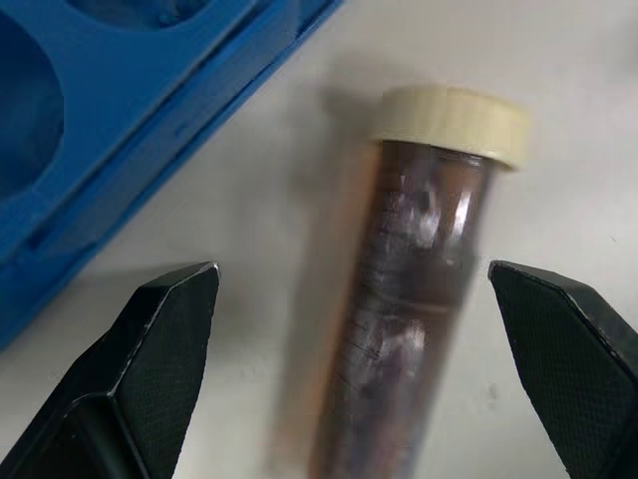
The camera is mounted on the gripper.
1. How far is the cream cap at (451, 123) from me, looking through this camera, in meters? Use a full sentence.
In camera coordinates, the cream cap at (451, 123) has a depth of 0.086 meters.
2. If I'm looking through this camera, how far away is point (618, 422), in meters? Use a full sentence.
The range from the camera to point (618, 422) is 0.060 meters.
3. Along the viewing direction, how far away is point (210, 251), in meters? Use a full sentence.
The camera is separated from point (210, 251) by 0.108 meters.
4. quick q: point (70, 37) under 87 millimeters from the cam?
Yes
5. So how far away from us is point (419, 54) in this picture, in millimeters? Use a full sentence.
The range from the camera to point (419, 54) is 107 millimeters.
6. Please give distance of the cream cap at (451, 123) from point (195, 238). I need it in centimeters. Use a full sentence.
The estimated distance from point (195, 238) to the cream cap at (451, 123) is 7.0 centimeters.
